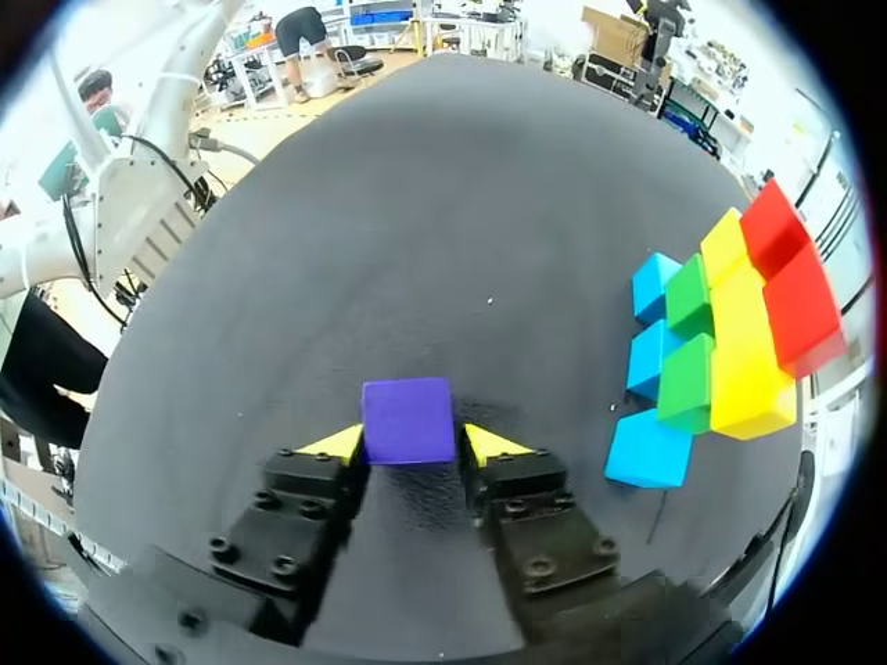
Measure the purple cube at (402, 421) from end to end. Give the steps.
Physical size ≈ 2.8 cm
Endpoints: (363, 424), (453, 418)
Size in the image = sqrt((453 - 363)^2 + (424 - 418)^2) = 90 px
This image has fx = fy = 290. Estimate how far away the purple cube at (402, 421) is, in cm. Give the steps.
Depth = focal length * physical size / size in the image = 290 * 2.8 / 90 = 9.0 cm
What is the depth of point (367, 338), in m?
0.138
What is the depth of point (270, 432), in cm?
11.8
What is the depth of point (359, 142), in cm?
21.8
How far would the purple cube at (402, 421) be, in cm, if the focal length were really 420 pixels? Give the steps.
Depth = focal length * physical size / size in the image = 420 * 2.8 / 90 = 13.1 cm
